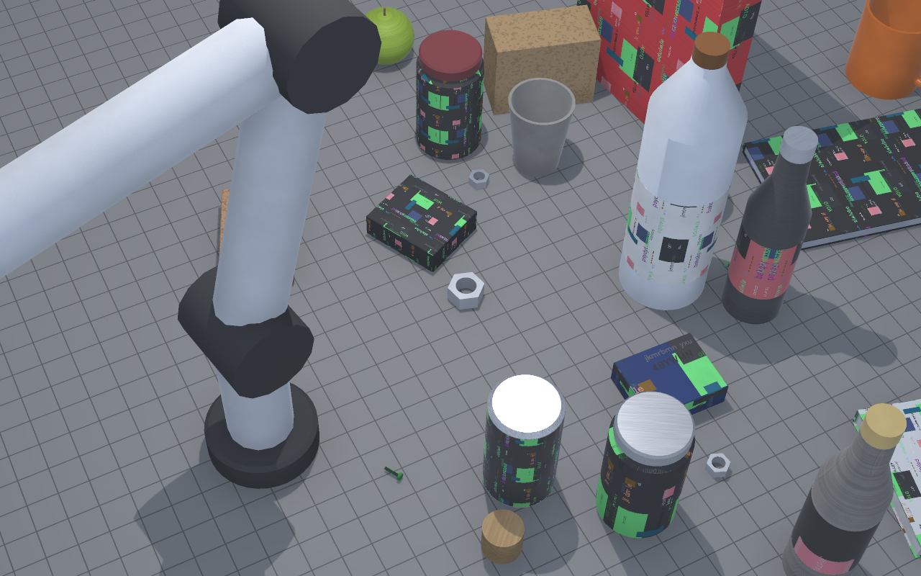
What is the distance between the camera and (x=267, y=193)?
101.1 centimetres

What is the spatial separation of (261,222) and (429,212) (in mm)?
409

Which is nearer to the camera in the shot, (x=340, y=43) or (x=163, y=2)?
(x=340, y=43)

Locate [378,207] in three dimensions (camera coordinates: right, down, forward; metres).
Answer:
(-0.084, -0.082, 1.424)

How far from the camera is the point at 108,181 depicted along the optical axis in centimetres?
90.1

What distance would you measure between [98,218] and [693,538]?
686 mm

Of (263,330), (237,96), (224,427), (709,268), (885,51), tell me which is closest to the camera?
(237,96)

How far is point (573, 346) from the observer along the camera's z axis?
1.356 metres

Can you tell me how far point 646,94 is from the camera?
4.974 feet

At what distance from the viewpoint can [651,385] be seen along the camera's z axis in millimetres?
1296

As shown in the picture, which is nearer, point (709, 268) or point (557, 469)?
point (557, 469)

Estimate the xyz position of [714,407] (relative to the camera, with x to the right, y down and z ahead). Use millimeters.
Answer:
(240, 113, 1315)

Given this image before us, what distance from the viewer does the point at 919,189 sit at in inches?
58.14

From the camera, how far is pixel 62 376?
1320mm

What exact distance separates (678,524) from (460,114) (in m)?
0.484

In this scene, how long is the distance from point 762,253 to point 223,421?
519mm

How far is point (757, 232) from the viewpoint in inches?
50.49
